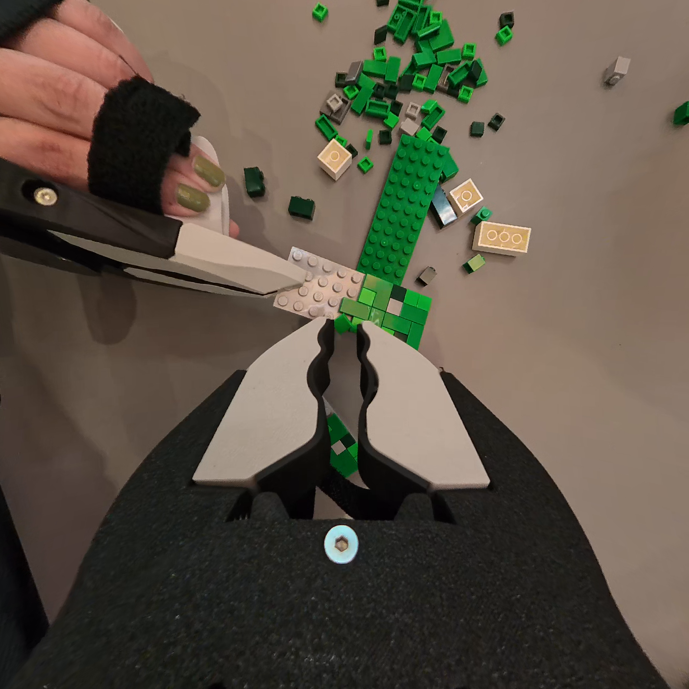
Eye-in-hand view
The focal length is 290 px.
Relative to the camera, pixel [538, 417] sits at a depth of 7.9 in.
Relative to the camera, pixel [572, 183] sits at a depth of 7.8 in.
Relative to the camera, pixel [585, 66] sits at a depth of 7.7 in.
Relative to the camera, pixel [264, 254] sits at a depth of 4.9 in.
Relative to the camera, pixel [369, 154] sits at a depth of 7.8 in.
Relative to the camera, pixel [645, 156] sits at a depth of 7.7 in.
